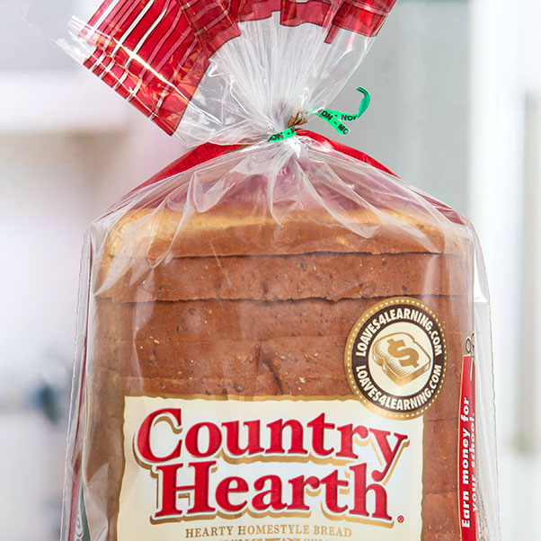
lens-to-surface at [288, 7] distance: 29.8 centimetres
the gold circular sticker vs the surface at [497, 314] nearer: The gold circular sticker
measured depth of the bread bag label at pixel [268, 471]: 27.9 centimetres
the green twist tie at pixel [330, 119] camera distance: 31.4 centimetres
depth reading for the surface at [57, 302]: 36.1 centimetres
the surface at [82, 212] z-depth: 36.2 centimetres
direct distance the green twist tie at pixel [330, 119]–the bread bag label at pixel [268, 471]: 12.0 centimetres
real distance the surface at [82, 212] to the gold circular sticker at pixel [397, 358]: 14.9 centimetres
